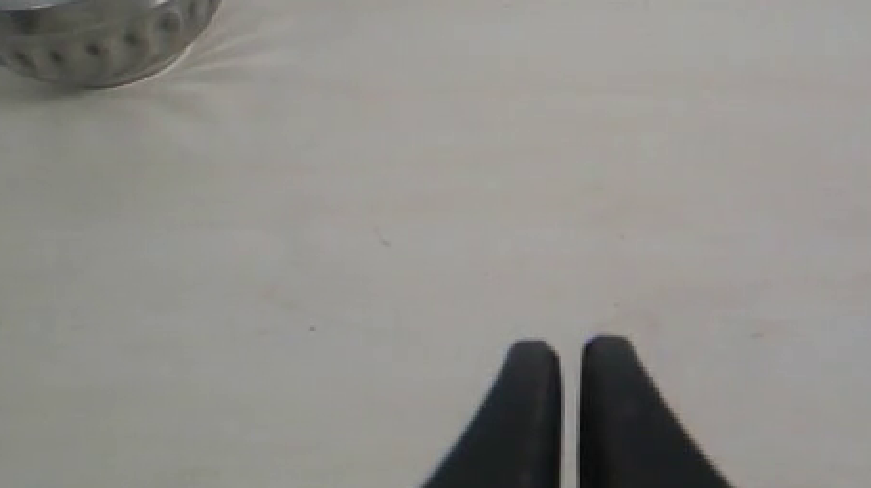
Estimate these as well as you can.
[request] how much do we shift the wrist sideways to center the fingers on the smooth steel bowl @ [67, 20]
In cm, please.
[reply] left by 22.1 cm
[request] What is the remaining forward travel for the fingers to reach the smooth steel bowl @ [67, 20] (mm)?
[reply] about 319 mm
